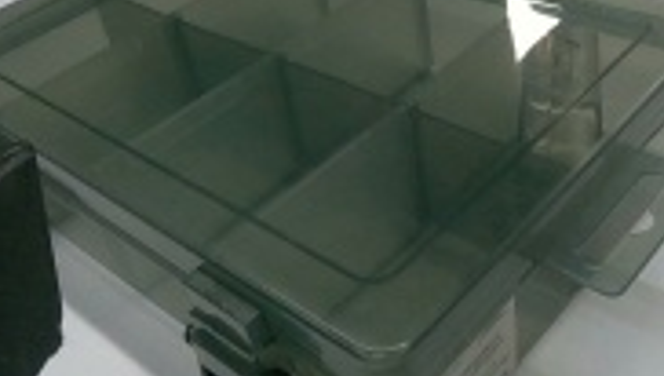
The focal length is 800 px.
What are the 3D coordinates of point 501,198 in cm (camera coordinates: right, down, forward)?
(3.4, 0.2, 15.7)

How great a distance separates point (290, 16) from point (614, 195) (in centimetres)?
11.7

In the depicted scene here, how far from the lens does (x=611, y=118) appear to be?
17.2 centimetres

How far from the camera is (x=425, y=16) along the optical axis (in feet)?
0.749

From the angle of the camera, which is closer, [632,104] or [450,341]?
[450,341]

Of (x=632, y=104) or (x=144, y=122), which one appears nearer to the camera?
(x=632, y=104)

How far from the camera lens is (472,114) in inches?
7.28

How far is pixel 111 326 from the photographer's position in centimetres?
21.2

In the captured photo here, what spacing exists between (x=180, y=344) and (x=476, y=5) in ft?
0.410

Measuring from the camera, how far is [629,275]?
0.152m

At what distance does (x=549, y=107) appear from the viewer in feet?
0.599

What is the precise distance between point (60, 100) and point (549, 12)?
13.6 centimetres

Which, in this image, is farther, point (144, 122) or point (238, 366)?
point (144, 122)

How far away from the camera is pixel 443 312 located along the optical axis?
13.9 centimetres

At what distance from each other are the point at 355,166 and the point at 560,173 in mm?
45

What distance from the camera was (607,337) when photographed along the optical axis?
0.599ft

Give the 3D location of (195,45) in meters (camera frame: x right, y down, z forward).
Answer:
(-0.040, -0.042, 0.237)

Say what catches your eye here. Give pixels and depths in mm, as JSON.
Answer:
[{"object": "box", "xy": [322, 136], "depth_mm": 191}]
